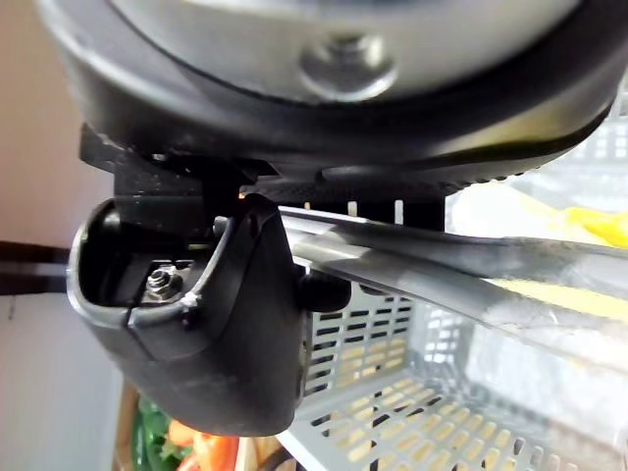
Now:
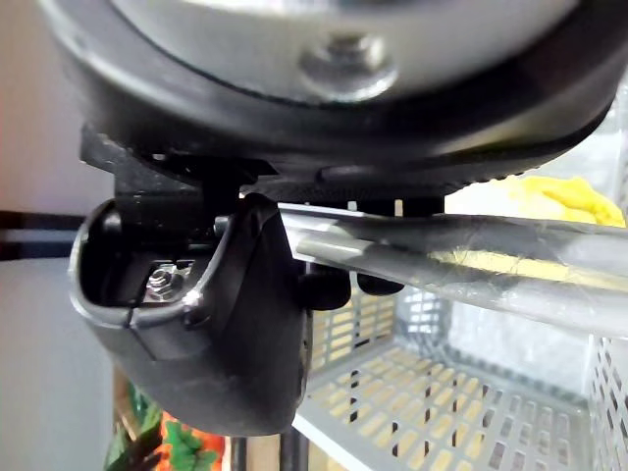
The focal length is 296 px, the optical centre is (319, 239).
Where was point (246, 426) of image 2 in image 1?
on the gripper
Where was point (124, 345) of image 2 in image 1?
on the gripper
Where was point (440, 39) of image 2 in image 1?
on the gripper
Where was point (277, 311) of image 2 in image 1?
on the gripper
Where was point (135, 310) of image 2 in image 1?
on the gripper
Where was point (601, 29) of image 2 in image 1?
on the gripper
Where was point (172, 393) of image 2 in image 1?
on the gripper
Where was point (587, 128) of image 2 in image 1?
on the gripper
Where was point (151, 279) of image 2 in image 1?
on the gripper
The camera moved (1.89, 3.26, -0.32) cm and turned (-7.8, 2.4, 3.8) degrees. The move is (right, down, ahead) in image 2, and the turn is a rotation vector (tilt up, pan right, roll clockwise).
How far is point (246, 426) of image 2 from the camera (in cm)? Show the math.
Match in image 1: it moves with the camera, so can't triangulate
Depth ≈ 7.7 cm
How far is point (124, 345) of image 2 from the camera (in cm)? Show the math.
Match in image 1: it moves with the camera, so can't triangulate
Depth ≈ 5.8 cm
